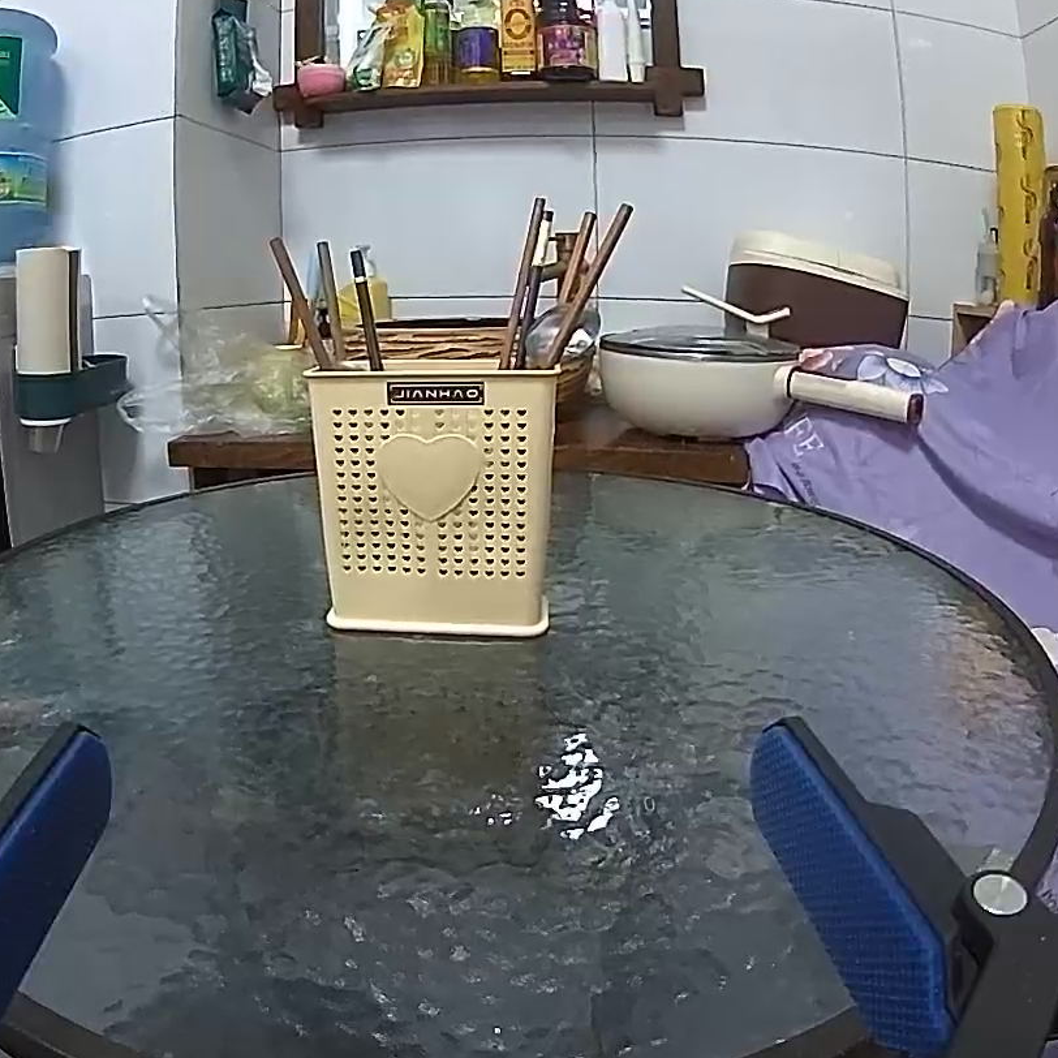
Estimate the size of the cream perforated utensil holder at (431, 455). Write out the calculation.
Actual span ≈ 16.0 cm
Opposite edges: (423, 632), (433, 362)
Apparent span = √((433 - 423)² + (632 - 362)²) = 270 px
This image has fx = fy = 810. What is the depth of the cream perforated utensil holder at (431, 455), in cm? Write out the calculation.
Depth = focal length · actual span / apparent span = 810 · 16.0 / 270 = 48.0 cm
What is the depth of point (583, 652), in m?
0.450
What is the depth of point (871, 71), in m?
1.166
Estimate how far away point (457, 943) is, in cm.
23.5
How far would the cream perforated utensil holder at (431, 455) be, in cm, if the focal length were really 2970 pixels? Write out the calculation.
Depth = focal length · actual span / apparent span = 2970 · 16.0 / 270 = 176.0 cm
